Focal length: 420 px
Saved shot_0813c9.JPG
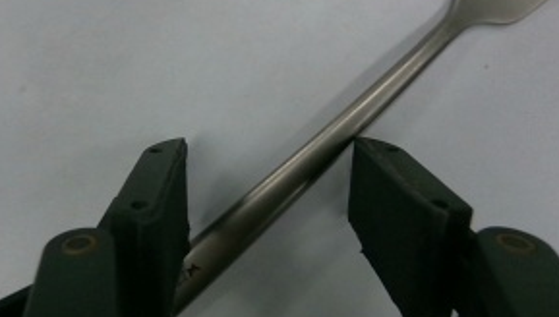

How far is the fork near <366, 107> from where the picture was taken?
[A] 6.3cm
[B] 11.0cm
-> [B] 11.0cm
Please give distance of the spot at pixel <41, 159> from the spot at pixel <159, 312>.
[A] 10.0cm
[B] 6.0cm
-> [B] 6.0cm
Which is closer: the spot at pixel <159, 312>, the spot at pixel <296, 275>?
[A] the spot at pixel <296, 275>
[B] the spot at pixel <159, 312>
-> [B] the spot at pixel <159, 312>
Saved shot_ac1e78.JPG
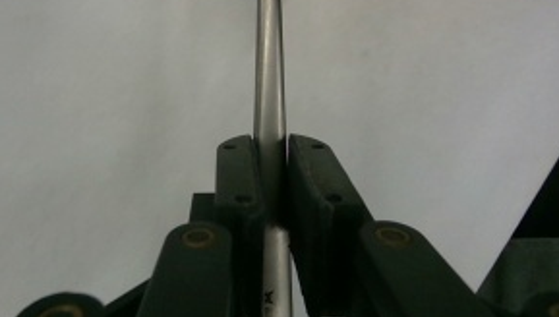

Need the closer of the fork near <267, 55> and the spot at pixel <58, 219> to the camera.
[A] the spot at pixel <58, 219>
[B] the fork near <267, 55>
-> [B] the fork near <267, 55>
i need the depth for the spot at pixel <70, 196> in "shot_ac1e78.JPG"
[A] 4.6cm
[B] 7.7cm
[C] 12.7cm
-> [C] 12.7cm
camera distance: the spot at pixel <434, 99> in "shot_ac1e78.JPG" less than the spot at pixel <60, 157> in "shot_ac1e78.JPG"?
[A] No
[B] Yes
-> [A] No
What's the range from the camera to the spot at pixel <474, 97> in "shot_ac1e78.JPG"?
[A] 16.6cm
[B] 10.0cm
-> [A] 16.6cm
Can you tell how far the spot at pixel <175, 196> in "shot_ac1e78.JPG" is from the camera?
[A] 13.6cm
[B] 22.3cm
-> [A] 13.6cm
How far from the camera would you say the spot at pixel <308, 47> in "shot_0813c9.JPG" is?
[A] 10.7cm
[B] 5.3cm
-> [A] 10.7cm
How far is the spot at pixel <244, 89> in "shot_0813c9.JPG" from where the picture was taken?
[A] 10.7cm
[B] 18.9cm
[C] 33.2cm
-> [A] 10.7cm
